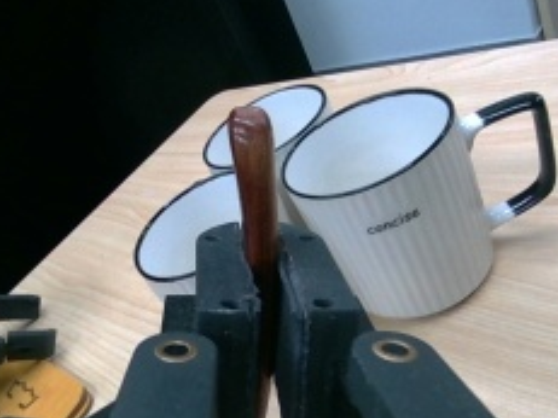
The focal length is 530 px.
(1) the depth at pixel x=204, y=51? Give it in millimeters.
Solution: 1664 millimeters
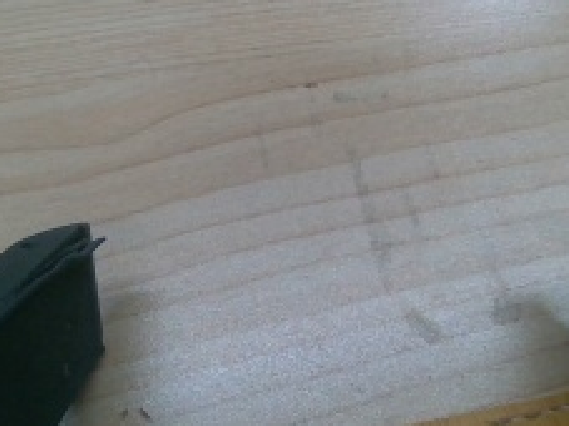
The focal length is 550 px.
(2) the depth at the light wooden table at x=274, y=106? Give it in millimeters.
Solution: 125 millimeters
